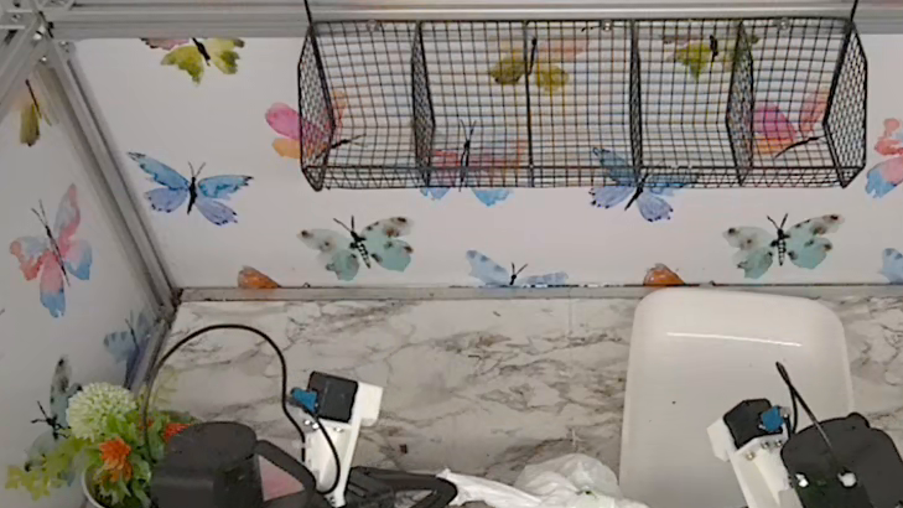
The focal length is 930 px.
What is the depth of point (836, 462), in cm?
57.0
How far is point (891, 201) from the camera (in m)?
1.163
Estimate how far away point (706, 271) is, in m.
1.261
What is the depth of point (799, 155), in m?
1.124
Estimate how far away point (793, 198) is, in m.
1.165
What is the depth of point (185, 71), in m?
1.022
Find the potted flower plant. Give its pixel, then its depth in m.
(112, 450), 0.838 m
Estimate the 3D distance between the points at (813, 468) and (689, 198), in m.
0.649
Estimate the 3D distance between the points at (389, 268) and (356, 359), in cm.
15.2
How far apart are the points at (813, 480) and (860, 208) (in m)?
0.689
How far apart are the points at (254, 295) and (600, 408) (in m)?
0.511
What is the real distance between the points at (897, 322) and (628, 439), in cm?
44.1
